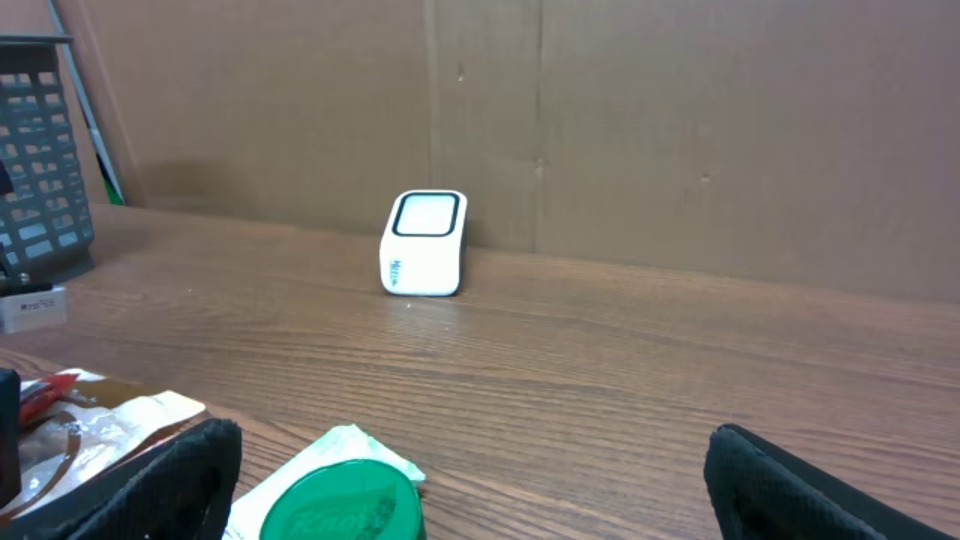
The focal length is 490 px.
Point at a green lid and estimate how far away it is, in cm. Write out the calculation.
Position in the image: (351, 501)
Opposite edges: (279, 499), (417, 499)
Size in pixels = 417 - 279 = 138 px
Actual size ≈ 6.0 cm
Depth = focal length · actual size / size in pixels = 490 · 6.0 / 138 = 21.3 cm
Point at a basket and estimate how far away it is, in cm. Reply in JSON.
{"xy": [45, 210], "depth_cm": 56.6}
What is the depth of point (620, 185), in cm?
58.3
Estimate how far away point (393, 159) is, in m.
0.685
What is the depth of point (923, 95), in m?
0.448
